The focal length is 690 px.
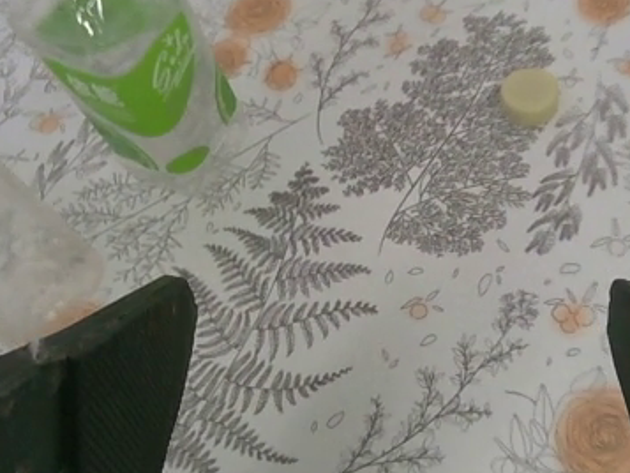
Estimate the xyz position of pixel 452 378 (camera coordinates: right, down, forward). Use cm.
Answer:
(5.8, 6.0, 29.0)

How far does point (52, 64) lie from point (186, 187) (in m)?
0.10

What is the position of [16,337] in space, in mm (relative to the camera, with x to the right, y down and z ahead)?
(-136, 46, 337)

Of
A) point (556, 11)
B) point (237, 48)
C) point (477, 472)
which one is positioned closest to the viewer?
point (477, 472)

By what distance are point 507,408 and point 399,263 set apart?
0.08 m

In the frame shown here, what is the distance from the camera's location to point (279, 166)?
1.183ft

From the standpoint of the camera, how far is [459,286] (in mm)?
309

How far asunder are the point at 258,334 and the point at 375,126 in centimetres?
12.4

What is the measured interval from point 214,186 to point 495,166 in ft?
0.47

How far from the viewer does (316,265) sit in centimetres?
32.9

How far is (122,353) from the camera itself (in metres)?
0.11

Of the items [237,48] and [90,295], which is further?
[237,48]

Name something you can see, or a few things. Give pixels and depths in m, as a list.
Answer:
- green-tinted bottle (126,45): 0.275 m
- pale yellow cap (532,96): 0.337 m

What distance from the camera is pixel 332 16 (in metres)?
0.40

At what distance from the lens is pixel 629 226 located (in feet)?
1.00

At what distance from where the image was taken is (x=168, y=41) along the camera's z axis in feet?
0.95

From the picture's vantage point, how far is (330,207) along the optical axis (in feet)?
1.12
